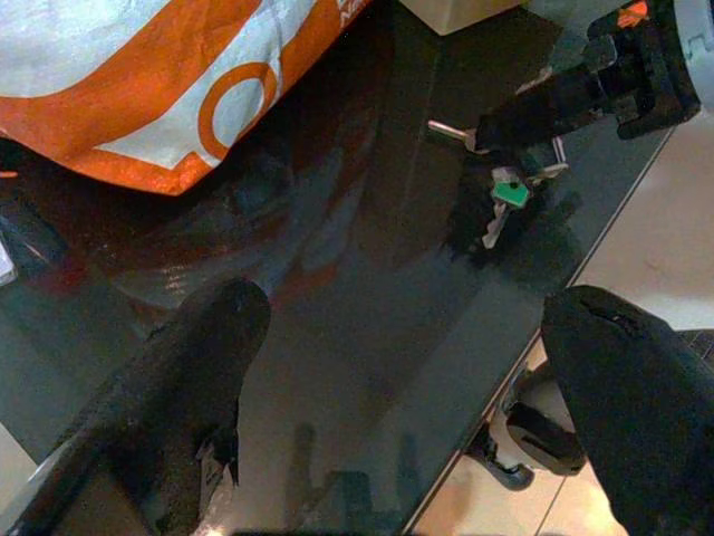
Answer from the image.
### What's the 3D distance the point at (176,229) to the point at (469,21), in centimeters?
Looks like 26.2 cm.

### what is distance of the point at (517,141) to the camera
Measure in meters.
Depth: 0.239 m.

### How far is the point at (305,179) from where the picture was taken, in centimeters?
27.1 cm from the camera.

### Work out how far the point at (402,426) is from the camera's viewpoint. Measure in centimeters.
Around 21.6 cm.

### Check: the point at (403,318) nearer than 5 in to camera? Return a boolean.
False

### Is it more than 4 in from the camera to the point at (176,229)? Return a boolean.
True

